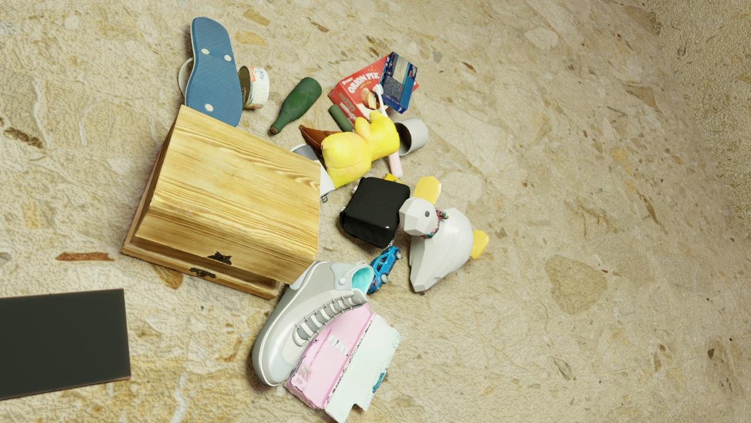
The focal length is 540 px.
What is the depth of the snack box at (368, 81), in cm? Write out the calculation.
Edge pixels: (341, 109), (417, 68)
Physical size parallel to the image plane ≈ 21.3 cm
Size in the image = √((417 − 341)² + (109 − 68)²) = 86 px
Depth = focal length × physical size / size in the image = 540 × 21.3 / 86 = 133.7 cm
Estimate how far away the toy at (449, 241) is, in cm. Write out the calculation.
Edge pixels: (416, 184), (480, 255)
Physical size parallel to the image plane ≈ 20.6 cm
Size in the image = √((480 − 416)² + (255 − 184)²) = 96 px
Depth = focal length × physical size / size in the image = 540 × 20.6 / 96 = 115.9 cm
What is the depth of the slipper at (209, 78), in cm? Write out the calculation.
Edge pixels: (220, 23), (209, 116)
Physical size parallel to the image plane ≈ 18.6 cm
Size in the image = √((220 − 209)² + (116 − 23)²) = 94 px
Depth = focal length × physical size / size in the image = 540 × 18.6 / 94 = 106.9 cm
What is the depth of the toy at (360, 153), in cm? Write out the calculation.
Edge pixels: (326, 168), (394, 125)
Physical size parallel to the image plane ≈ 17.6 cm
Size in the image = √((394 − 326)² + (168 − 125)²) = 80 px
Depth = focal length × physical size / size in the image = 540 × 17.6 / 80 = 118.8 cm
